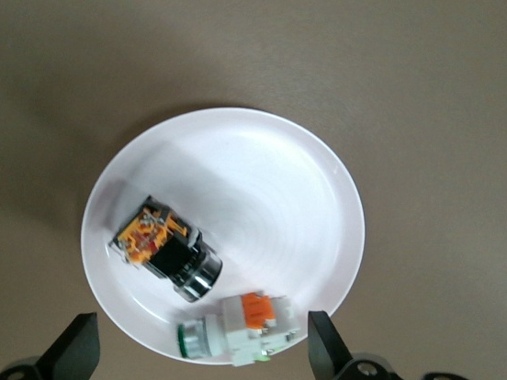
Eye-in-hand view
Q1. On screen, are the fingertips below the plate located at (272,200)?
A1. Yes.

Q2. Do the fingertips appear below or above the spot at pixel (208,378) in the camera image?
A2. In the camera image, the fingertips are above the spot at pixel (208,378).

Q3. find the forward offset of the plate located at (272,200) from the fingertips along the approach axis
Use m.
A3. 0.079 meters forward.

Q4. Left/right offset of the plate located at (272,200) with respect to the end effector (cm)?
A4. I'd say 4.2 centimeters to the right.

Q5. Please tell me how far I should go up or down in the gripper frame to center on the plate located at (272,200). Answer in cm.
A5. You'd move 4.3 centimeters up.

